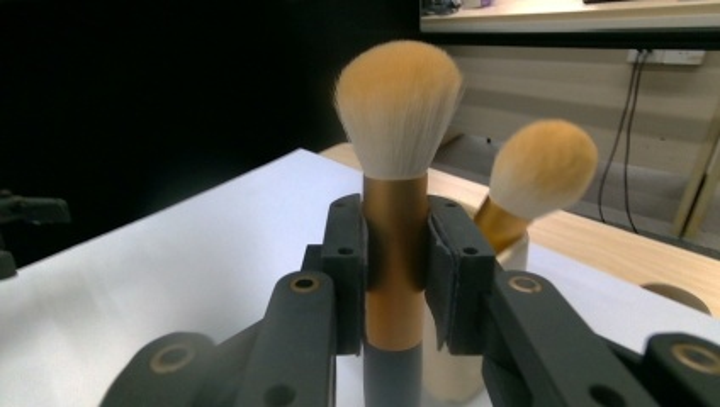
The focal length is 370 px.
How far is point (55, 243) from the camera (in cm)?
85.5
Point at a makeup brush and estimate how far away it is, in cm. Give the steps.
Pixel: (545, 160)
Edges: (506, 141), (553, 210)
Apparent span = √((553 - 506)² + (210 - 141)²) = 83 px
Physical span ≈ 4.3 cm
Depth = focal length · physical span / apparent span = 370 · 4.3 / 83 = 19.2 cm
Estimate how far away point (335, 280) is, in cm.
7.6
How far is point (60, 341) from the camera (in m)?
0.350
